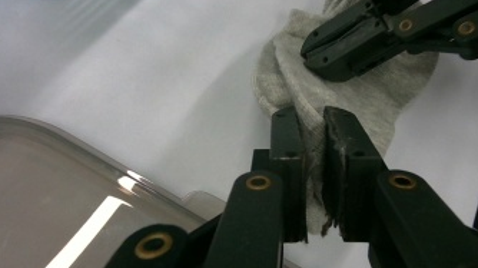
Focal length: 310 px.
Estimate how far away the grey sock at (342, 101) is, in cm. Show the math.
Actual size ≈ 8.3 cm
Endpoints: (269, 41), (389, 140)
Size in the image = √((389 - 269)² + (140 - 41)²) = 156 px
Depth = focal length × actual size / size in the image = 310 × 8.3 / 156 = 16.5 cm
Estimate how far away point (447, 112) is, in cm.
18.6
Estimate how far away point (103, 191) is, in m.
0.129
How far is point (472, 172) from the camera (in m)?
0.174
